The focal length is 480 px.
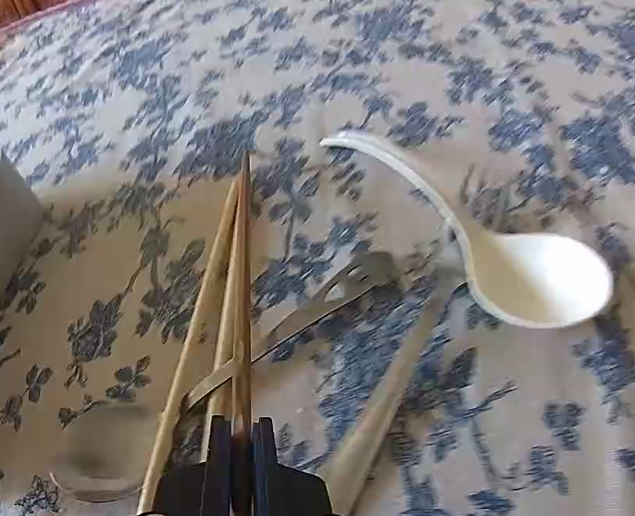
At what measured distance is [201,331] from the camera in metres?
0.200

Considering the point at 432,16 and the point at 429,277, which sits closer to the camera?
the point at 429,277

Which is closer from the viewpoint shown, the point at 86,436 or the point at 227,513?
the point at 227,513

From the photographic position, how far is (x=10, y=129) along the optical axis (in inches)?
15.20

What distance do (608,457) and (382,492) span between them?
8.7 cm

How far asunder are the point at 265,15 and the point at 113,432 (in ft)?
1.316

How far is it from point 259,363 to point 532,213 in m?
0.149

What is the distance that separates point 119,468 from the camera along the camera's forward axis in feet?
0.539

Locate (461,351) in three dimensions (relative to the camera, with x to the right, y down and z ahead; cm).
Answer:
(5.7, 3.5, 18.0)

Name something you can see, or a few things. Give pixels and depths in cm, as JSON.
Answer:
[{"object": "cloth", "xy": [596, 492], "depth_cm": 13.5}]

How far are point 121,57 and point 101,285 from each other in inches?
12.25

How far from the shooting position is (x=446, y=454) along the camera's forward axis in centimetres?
15.5

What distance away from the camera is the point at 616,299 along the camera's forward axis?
183mm

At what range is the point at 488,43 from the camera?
336 millimetres

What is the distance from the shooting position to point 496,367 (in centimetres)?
17.3

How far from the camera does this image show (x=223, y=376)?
18.2cm

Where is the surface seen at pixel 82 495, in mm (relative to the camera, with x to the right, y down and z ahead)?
(-91, 93, 157)

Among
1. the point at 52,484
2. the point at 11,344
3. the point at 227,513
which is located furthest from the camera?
the point at 11,344
